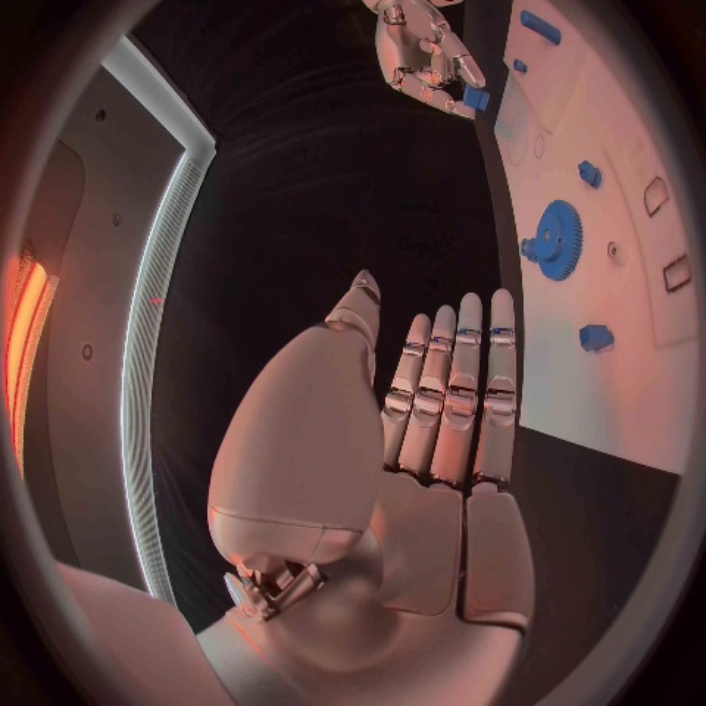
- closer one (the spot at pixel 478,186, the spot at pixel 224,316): The spot at pixel 478,186.
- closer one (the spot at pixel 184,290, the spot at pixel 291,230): The spot at pixel 291,230.
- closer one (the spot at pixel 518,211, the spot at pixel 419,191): The spot at pixel 518,211.
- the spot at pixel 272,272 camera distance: 0.72 metres.
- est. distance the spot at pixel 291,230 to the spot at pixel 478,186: 0.73 metres.
